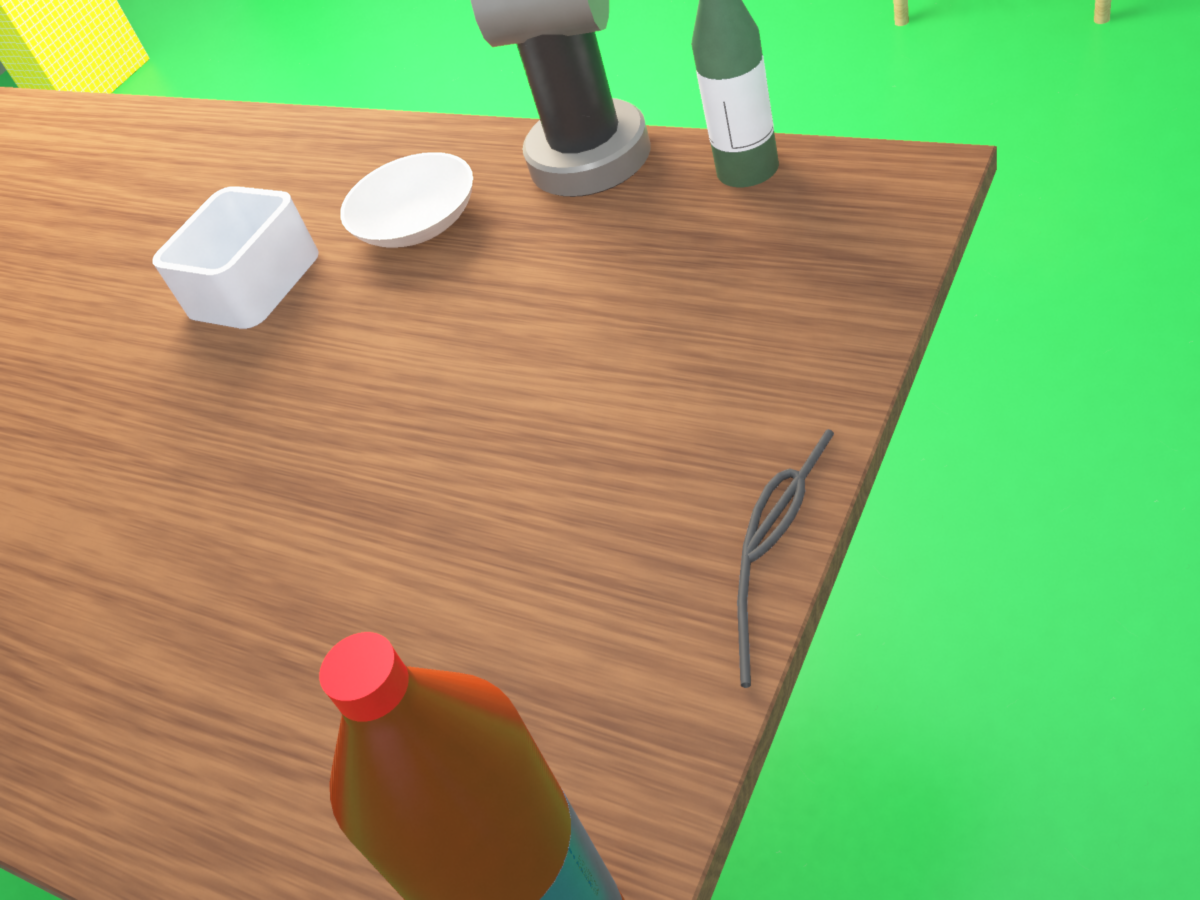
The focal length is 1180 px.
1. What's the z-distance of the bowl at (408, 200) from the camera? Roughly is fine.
About 122cm
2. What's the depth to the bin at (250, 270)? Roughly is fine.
About 112cm
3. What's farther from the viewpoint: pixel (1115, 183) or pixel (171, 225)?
Pixel (1115, 183)
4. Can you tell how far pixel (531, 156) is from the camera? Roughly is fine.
About 116cm
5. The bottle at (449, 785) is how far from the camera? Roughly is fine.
About 47cm
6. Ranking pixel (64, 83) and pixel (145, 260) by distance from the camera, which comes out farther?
Pixel (64, 83)
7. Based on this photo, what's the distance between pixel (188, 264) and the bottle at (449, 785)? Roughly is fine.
About 85cm
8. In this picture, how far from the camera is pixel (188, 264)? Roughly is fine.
About 117cm
